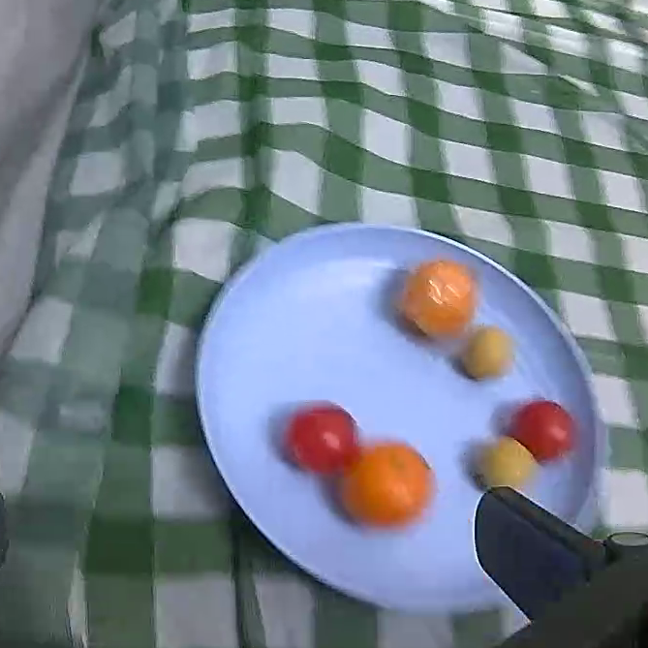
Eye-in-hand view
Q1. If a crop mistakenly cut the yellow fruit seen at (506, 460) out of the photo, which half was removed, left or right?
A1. Right

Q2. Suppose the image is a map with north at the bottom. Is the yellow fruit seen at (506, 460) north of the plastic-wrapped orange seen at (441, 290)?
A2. Yes

